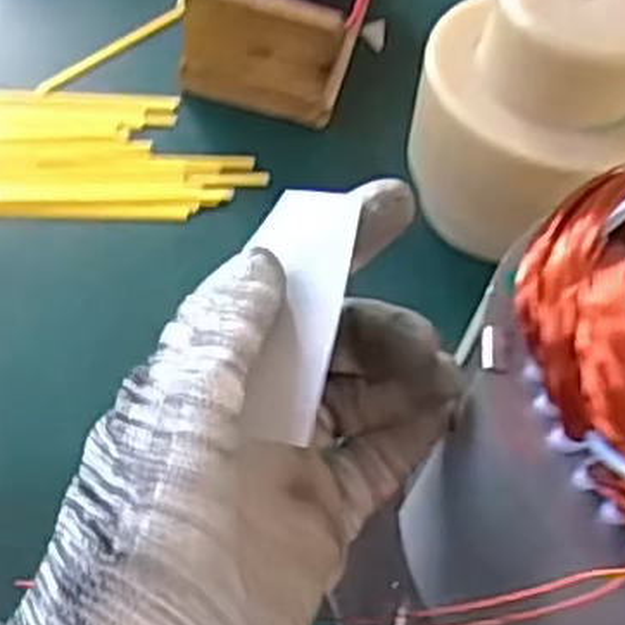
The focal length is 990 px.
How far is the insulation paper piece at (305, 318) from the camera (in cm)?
26.2
